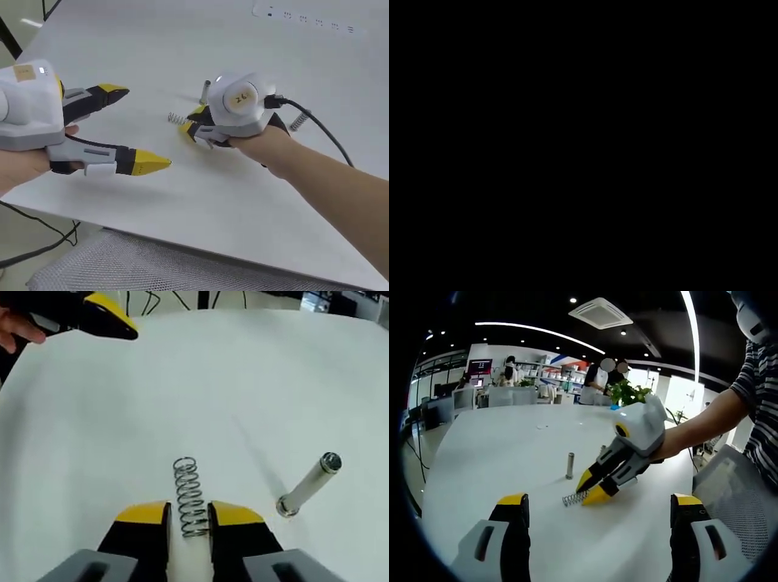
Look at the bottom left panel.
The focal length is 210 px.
### Give me the depth of pixel (82, 482). Tell me briefly.
Its depth is about 13.3 cm.

### Give me the depth of the metal pin near (309, 485). Tell me briefly.
Its depth is about 10.2 cm.

### Give me the depth of pixel (56, 367). Tell me briefly.
Its depth is about 23.8 cm.

### Give me the depth of pixel (115, 509). Tell me briefly.
Its depth is about 12.3 cm.

